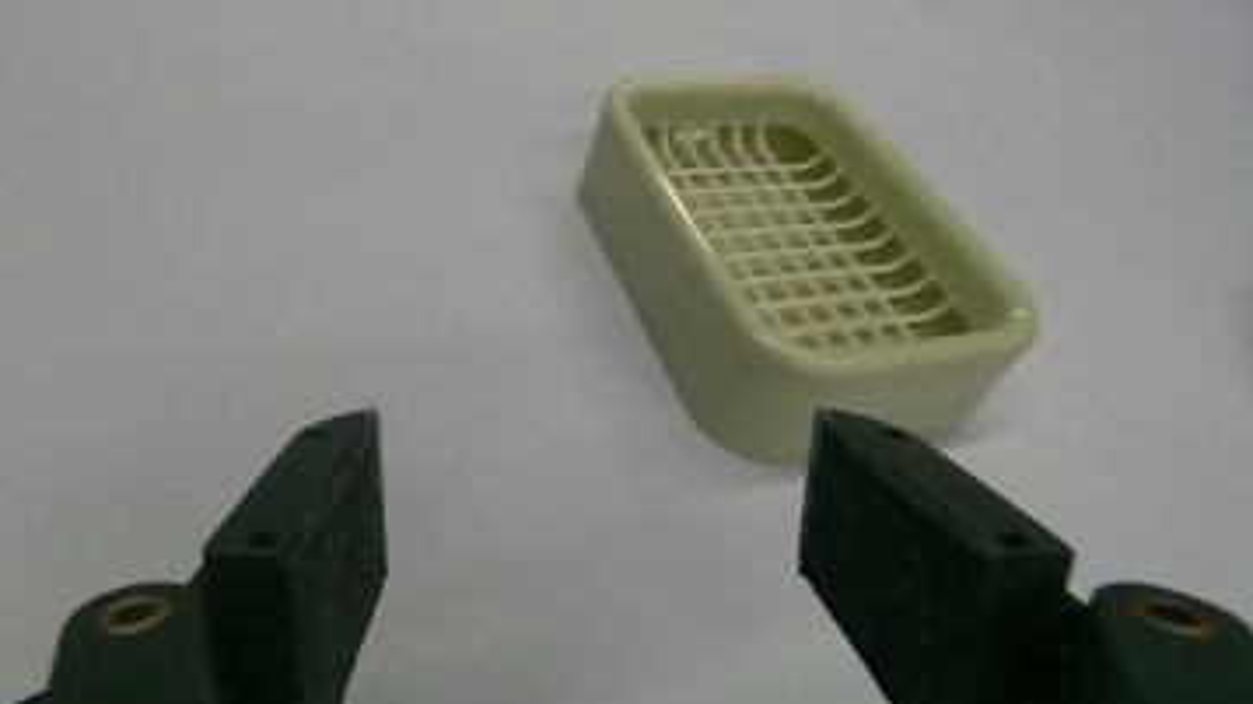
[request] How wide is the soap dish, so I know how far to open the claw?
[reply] Approximately 0.131 m
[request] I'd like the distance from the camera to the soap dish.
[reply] Approximately 0.212 m
